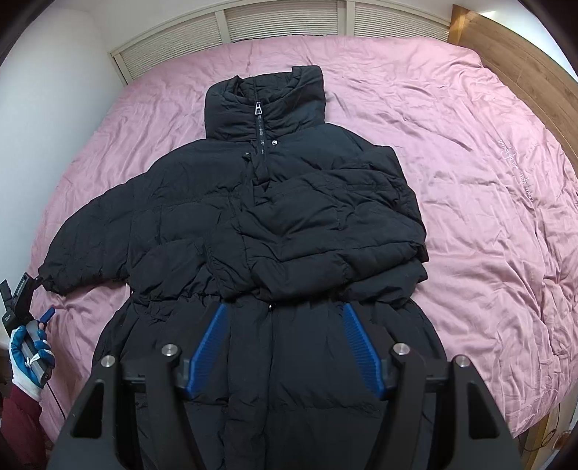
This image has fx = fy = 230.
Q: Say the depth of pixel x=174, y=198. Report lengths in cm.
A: Pixel x=174, y=198 sits about 37 cm away.
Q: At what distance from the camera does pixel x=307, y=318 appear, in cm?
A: Depth: 25 cm.
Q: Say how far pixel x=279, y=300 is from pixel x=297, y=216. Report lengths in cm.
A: Roughly 11 cm.
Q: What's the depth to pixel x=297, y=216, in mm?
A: It's about 291 mm away.
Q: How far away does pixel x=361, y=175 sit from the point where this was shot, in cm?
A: The camera is 32 cm from pixel x=361, y=175.
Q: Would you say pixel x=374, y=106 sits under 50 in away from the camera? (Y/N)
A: Y
